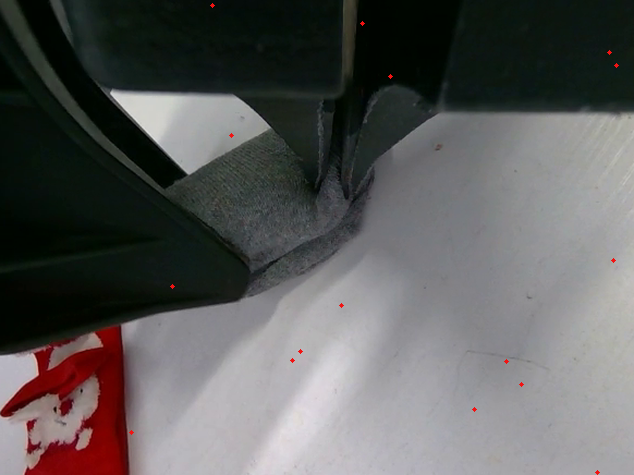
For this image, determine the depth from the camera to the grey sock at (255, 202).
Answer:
13.8cm
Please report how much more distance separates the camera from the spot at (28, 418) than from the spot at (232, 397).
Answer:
4.8cm
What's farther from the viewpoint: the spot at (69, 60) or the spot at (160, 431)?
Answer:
The spot at (160, 431)
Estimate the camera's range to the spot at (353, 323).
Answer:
15.0cm
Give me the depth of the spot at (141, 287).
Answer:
12.7cm
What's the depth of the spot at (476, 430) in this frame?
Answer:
12.1cm
